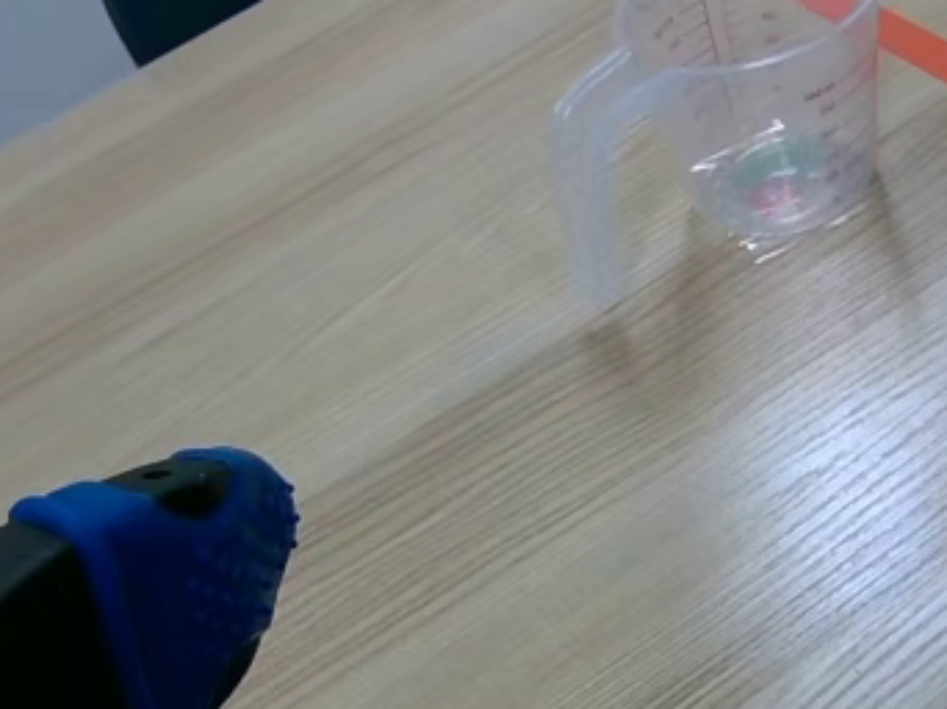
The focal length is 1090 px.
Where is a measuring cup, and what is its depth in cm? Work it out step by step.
Pixel: (754, 84)
Endpoints: (555, 154), (876, 41)
Apparent size = √((876 - 555)² + (154 - 41)²) = 340 px
Actual size ≈ 11.4 cm
Distance = focal length × actual size / apparent size = 1090 × 11.4 / 340 = 36.5 cm
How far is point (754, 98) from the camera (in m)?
0.359
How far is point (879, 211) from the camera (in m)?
0.410
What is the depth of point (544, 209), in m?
0.463
